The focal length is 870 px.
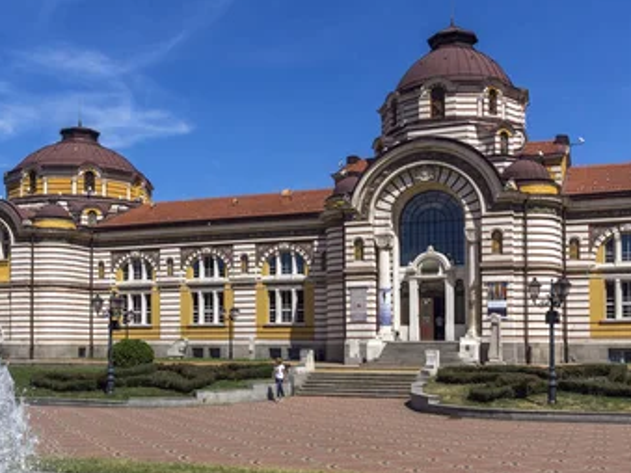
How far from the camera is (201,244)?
5048 centimetres

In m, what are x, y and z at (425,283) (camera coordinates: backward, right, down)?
(-42.52, 5.32, 2.30)

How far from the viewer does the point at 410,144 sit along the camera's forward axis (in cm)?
4136

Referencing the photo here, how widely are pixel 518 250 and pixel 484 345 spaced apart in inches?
182

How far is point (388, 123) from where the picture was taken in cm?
4845

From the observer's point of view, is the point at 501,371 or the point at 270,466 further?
the point at 501,371

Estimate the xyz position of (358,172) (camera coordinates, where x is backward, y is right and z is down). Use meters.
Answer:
(-47.27, 2.31, -3.49)

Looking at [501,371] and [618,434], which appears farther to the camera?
[501,371]

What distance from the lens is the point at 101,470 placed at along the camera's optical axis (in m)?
15.4

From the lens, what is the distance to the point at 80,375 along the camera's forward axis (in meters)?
33.4

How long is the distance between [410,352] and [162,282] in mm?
17848

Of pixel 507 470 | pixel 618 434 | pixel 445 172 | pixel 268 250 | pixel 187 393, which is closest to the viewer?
pixel 507 470

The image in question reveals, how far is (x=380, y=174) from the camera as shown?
42.3 m

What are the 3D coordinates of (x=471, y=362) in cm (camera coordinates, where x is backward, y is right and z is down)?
(-3783, 672, 540)

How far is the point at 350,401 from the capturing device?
31669 mm

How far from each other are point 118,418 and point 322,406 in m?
7.05

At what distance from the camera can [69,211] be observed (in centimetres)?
5505

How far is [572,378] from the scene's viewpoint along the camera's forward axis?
2942 centimetres

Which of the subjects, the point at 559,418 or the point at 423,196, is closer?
the point at 559,418

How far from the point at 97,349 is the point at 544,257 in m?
27.1

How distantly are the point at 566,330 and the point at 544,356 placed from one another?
2285 mm

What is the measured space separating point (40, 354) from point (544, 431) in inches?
1370

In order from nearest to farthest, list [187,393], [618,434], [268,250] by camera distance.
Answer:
[618,434] < [187,393] < [268,250]
